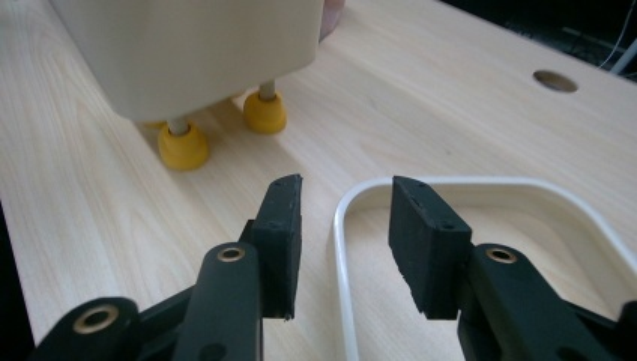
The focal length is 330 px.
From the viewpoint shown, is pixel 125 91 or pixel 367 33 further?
pixel 367 33

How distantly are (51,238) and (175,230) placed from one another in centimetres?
7.4

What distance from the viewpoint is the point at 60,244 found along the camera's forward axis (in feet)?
0.658

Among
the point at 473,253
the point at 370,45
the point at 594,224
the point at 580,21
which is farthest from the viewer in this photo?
the point at 580,21

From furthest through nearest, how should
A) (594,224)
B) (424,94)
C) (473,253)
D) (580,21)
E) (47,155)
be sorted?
(580,21) → (424,94) → (47,155) → (594,224) → (473,253)

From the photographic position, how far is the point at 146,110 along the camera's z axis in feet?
0.564

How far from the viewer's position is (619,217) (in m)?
0.249

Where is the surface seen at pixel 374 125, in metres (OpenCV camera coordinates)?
(0.053, -0.050, 0.301)

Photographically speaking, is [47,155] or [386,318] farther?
[47,155]

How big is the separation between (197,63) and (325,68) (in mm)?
214

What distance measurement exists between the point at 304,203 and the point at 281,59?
0.324 ft

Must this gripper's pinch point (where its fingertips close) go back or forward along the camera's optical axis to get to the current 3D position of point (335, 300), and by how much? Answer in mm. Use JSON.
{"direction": "forward", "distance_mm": 59}

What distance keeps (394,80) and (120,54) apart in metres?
0.276

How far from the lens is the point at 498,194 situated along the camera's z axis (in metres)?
0.243

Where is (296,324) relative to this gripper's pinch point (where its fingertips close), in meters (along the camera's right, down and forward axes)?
(-0.020, 0.073, 0.067)

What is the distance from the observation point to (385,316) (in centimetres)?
18.6

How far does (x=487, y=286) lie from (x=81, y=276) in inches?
8.45

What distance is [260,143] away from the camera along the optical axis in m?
0.274

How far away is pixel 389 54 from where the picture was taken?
395mm

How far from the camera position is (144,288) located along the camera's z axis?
7.36 inches

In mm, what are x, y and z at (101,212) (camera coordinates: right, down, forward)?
(-145, 22, 218)

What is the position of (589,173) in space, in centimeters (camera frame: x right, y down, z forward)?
(23.5, -0.6, 28.0)

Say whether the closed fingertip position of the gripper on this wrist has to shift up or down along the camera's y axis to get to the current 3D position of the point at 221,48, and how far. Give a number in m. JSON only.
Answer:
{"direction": "up", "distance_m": 0.077}

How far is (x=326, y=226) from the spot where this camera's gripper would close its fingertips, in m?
0.114

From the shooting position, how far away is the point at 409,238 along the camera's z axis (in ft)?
0.285

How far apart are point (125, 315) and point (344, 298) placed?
4.67 inches
